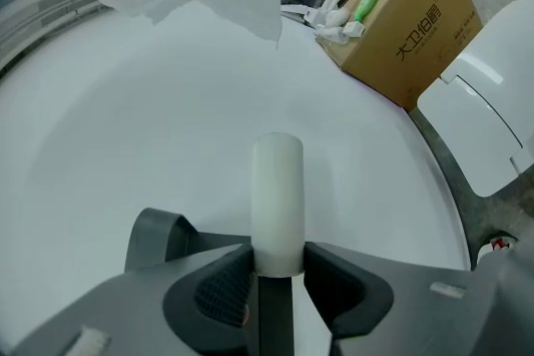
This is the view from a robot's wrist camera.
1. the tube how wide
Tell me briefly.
I'd estimate 36 millimetres.
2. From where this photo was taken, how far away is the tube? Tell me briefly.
95 millimetres, roughly.
